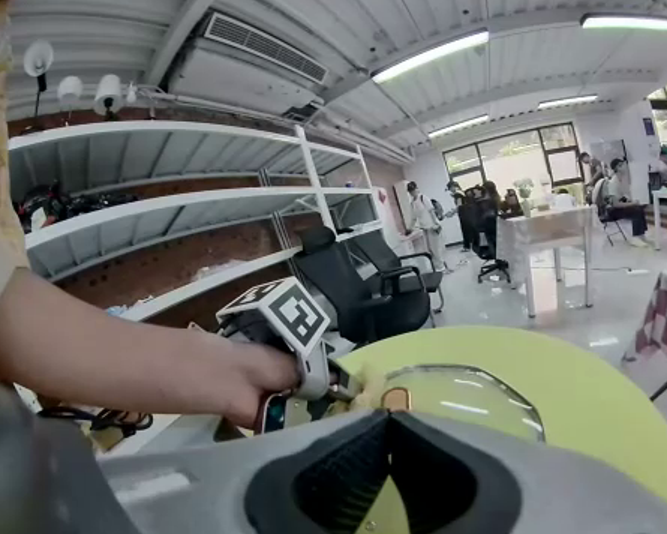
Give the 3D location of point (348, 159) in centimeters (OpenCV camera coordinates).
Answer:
(13.6, -123.1, 254.0)

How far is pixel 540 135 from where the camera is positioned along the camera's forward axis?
3532 mm

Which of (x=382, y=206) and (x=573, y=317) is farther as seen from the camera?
(x=382, y=206)

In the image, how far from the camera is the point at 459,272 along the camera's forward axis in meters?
3.105

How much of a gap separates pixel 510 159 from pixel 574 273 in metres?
3.743

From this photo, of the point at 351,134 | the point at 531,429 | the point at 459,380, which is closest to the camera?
the point at 531,429

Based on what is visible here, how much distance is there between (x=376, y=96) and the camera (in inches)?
118.64

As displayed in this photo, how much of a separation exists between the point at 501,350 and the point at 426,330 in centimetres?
18.0

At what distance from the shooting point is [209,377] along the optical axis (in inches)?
6.32

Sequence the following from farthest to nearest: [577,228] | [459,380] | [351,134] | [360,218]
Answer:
[351,134], [360,218], [577,228], [459,380]

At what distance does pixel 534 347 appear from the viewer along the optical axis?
9.99 inches

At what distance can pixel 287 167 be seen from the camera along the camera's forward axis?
2.324 metres

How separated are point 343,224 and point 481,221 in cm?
169.5

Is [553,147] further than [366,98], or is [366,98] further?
[553,147]

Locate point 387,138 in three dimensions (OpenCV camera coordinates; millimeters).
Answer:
(978, -2609, 4252)

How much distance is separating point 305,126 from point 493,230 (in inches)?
101.93

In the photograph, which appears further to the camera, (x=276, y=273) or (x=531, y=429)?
(x=276, y=273)

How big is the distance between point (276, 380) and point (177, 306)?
172.3 centimetres

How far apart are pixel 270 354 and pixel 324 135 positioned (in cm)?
346.9

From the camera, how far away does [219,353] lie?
176mm

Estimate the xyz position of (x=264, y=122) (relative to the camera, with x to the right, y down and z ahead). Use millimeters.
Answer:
(-821, -1613, 2415)

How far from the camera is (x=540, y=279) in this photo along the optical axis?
1.799 m

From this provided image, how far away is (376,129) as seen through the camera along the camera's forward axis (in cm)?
417.0
